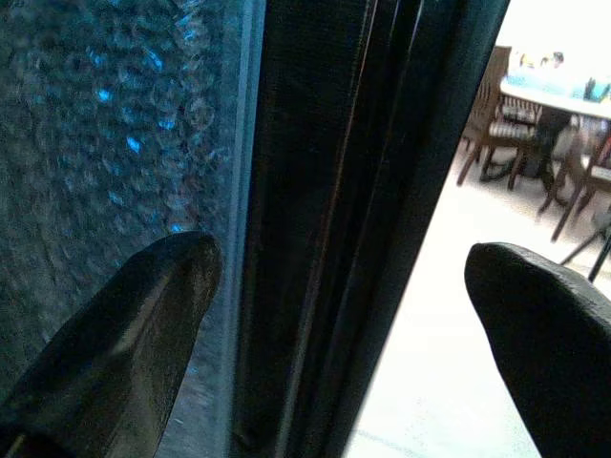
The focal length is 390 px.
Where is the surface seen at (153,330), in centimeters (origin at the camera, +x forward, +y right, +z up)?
(6.5, -2.6, -1.8)

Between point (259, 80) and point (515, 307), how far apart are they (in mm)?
86

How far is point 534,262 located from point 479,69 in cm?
5.8

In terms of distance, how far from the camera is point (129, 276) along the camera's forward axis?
0.072 m

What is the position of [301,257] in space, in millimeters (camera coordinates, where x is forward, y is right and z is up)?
(139, -2, -12)

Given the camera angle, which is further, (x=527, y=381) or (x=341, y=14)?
(x=341, y=14)

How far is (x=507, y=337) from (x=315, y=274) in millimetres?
71

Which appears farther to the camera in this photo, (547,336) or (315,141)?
(315,141)

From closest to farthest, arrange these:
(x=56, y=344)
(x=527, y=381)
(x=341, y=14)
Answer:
(x=56, y=344), (x=527, y=381), (x=341, y=14)

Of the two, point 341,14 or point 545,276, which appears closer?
point 545,276

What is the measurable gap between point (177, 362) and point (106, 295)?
0.019 metres

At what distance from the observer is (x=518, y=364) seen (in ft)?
0.271

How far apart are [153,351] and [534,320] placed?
0.073 meters

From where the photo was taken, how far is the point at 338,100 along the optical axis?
11.1 centimetres

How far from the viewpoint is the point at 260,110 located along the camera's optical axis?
0.368 ft

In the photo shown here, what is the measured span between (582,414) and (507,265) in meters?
0.031

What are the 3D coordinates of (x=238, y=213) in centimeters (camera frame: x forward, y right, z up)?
(13.0, -2.3, 0.4)

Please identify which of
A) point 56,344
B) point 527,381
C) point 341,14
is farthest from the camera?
point 341,14

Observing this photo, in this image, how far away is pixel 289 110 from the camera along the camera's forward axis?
113 mm

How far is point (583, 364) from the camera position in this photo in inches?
2.57

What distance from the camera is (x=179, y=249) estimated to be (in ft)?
0.274

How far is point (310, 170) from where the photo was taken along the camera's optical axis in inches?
4.80

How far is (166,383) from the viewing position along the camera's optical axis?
0.231 feet
